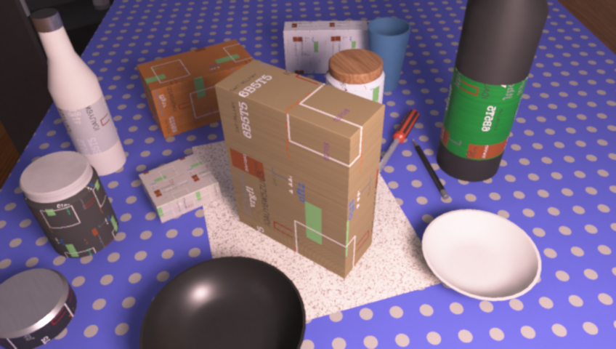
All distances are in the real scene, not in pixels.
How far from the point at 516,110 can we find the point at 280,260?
0.348 meters

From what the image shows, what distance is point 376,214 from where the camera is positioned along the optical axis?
62.6 cm

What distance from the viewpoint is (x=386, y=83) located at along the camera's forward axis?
32.49 inches

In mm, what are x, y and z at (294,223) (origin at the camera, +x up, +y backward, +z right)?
(-56, -547, -15)

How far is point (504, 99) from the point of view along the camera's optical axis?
1.890 feet

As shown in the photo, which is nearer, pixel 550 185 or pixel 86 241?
pixel 86 241

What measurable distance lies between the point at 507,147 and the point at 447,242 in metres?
0.225

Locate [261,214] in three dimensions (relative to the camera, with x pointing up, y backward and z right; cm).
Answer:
(-4.9, -58.0, -5.6)

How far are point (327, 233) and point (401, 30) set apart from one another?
44.1 cm

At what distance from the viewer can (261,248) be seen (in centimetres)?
59.0

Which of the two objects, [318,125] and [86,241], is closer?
[318,125]

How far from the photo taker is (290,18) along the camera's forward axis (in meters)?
1.068

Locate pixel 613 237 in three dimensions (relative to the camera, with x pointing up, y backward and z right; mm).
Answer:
(-77, -588, 374)

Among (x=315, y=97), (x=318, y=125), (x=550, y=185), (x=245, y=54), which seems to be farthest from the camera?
(x=245, y=54)

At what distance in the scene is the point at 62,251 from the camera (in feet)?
1.879

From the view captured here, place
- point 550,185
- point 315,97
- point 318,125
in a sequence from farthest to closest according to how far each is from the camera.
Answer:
point 550,185
point 315,97
point 318,125

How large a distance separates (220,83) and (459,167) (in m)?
0.352

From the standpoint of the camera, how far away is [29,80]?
1454 mm

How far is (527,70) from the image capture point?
0.561 metres

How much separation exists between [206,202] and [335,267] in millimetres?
206

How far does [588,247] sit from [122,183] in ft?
2.017

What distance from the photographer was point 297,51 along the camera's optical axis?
0.861m

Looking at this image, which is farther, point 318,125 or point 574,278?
point 574,278
